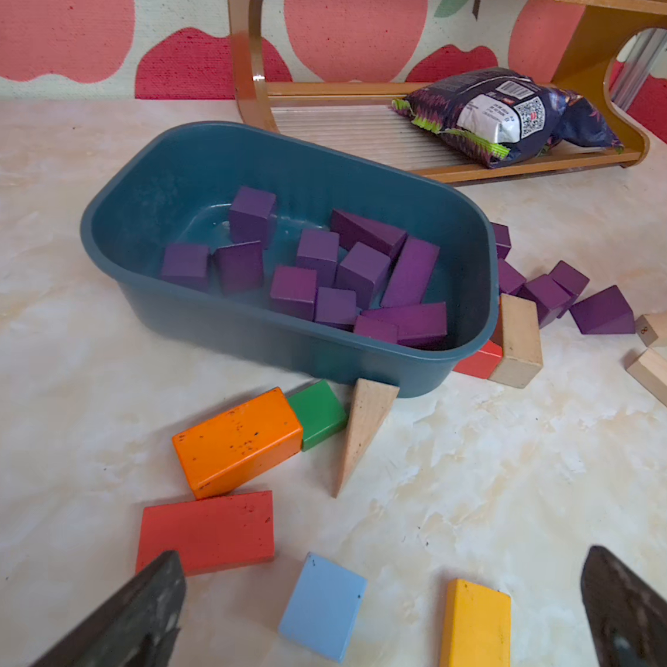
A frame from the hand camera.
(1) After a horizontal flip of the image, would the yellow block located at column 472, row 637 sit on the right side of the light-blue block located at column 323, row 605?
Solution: no
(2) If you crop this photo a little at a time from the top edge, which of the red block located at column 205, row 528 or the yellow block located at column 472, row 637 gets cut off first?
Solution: the red block
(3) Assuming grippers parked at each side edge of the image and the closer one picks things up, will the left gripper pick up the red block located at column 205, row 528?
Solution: yes
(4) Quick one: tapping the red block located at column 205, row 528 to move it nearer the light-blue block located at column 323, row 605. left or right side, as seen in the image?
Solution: left
